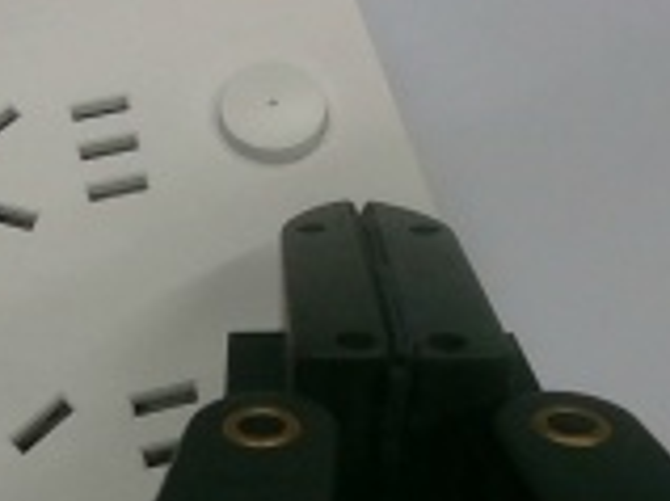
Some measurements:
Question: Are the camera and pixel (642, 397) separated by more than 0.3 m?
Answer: No

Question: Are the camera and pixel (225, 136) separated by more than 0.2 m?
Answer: No

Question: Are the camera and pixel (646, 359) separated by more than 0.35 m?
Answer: No

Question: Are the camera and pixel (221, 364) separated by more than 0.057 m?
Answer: Yes

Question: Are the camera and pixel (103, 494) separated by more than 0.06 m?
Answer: Yes

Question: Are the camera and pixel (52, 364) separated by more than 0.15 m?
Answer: No

